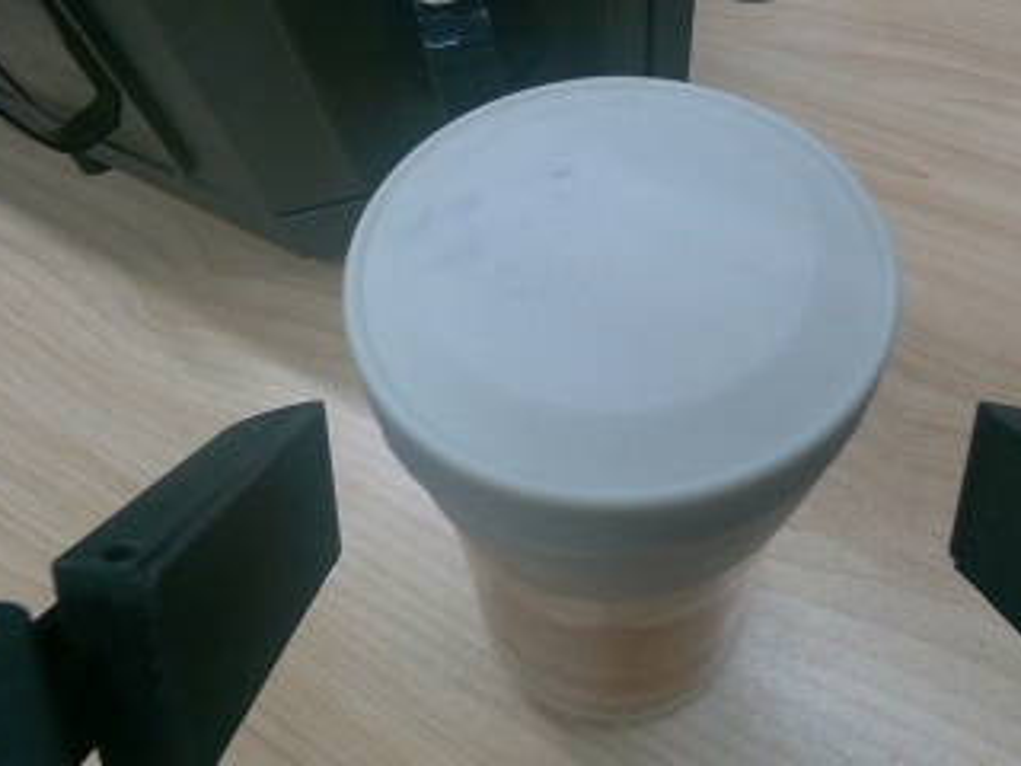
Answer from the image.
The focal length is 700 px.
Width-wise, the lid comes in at 50 mm.
